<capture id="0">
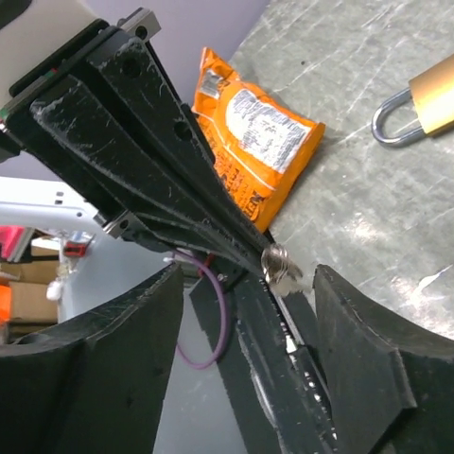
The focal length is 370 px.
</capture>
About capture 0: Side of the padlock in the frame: right.
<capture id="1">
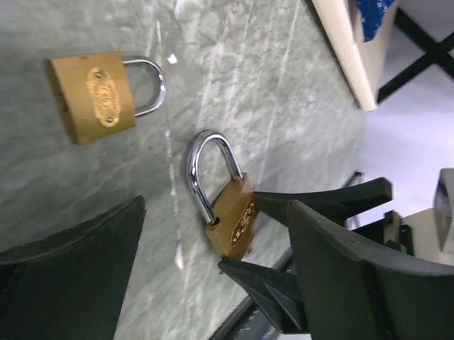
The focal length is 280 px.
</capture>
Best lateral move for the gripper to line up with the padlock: left.
